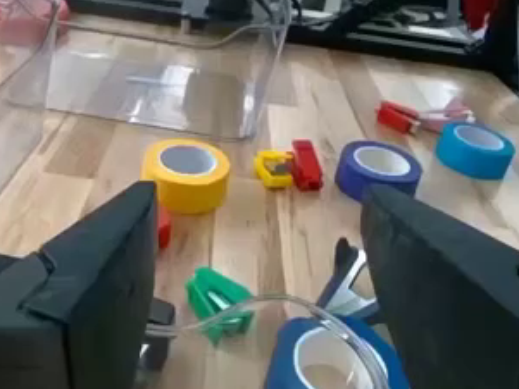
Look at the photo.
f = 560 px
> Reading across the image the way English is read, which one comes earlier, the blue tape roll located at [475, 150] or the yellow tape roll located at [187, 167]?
The yellow tape roll
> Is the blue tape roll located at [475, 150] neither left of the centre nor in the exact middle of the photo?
Yes
